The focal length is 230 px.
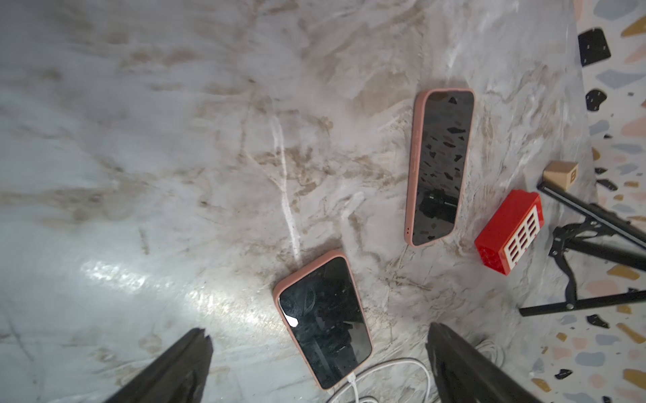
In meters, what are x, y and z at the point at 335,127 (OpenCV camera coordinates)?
(0.013, -0.062, 0.182)

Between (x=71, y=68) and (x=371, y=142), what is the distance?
0.19m

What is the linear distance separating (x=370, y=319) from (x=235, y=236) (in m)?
0.19

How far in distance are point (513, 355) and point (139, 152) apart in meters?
0.79

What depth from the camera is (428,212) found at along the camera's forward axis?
24.4 cm

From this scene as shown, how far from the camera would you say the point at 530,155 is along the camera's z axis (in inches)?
12.96

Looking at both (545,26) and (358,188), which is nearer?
(358,188)

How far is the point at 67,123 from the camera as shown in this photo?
11.6 centimetres

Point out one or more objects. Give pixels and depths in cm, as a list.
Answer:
- pink case [438,167]: 23.3 cm
- small pale wooden letter cube [561,175]: 34.4 cm

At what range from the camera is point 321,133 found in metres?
0.18

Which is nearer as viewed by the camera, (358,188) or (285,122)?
(285,122)

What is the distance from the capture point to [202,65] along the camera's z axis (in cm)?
13.5

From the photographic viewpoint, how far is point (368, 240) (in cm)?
23.1

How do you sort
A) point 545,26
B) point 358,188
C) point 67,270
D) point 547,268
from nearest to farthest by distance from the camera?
point 67,270 < point 358,188 < point 545,26 < point 547,268

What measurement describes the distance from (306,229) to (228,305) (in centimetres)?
8.4

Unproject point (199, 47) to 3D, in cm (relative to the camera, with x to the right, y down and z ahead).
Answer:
(-7.0, -8.9, 13.1)

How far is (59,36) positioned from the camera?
0.354ft

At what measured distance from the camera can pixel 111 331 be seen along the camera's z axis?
5.91 inches
